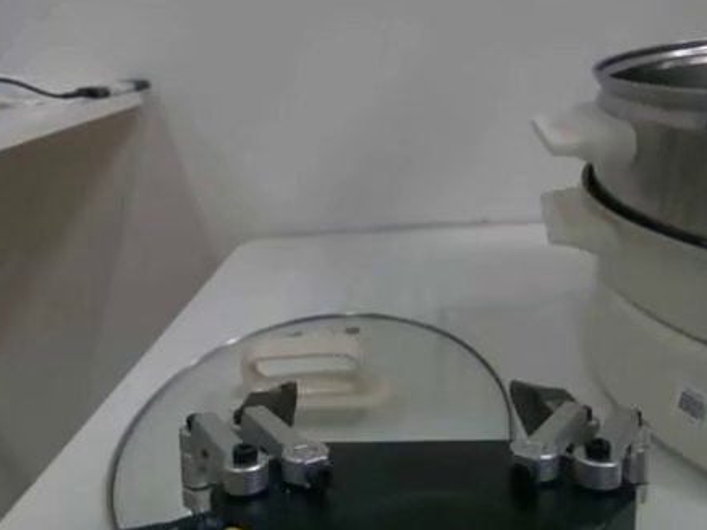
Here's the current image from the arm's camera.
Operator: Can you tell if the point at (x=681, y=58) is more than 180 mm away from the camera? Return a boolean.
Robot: True
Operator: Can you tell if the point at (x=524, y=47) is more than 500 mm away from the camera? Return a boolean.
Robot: True
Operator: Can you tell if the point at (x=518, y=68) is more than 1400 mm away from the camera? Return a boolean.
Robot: False
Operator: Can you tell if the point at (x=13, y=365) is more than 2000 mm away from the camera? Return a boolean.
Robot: False
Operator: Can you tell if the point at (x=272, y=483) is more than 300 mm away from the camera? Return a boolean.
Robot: False
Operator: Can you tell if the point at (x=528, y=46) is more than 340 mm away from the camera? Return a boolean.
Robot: True
